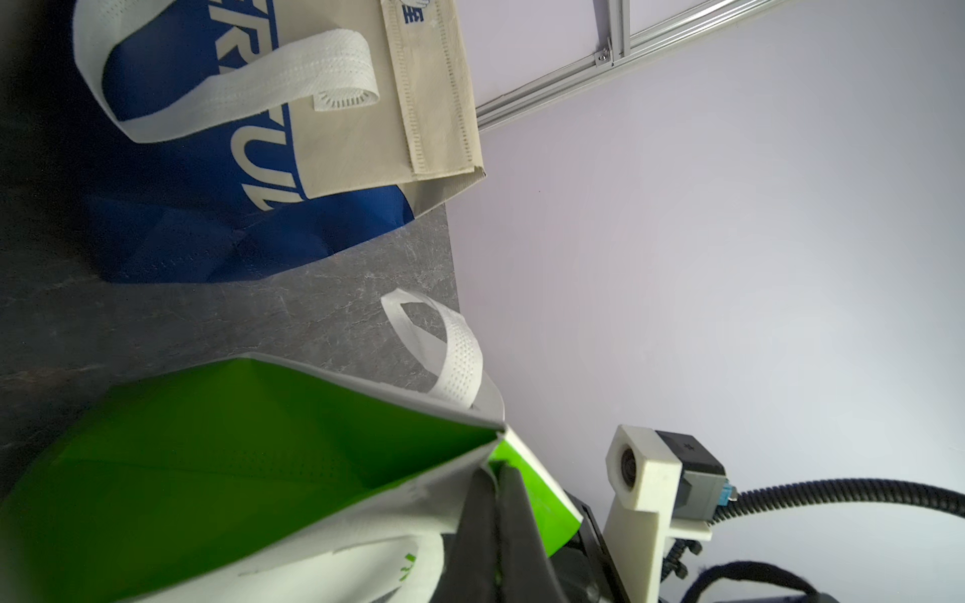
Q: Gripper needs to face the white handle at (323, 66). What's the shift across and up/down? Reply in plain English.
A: Move 7.1cm left and 10.6cm up.
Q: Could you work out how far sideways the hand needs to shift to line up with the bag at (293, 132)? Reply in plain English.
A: Around 9.2cm left.
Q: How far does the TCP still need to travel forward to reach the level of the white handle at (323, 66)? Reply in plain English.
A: I'd say 11.1cm.
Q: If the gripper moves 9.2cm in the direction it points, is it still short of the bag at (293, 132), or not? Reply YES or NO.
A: YES
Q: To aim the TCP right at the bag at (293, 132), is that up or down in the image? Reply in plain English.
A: Up from the camera's view.
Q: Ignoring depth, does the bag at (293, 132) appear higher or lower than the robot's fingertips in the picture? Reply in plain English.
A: In the picture, the bag at (293, 132) appears higher than the robot's fingertips.
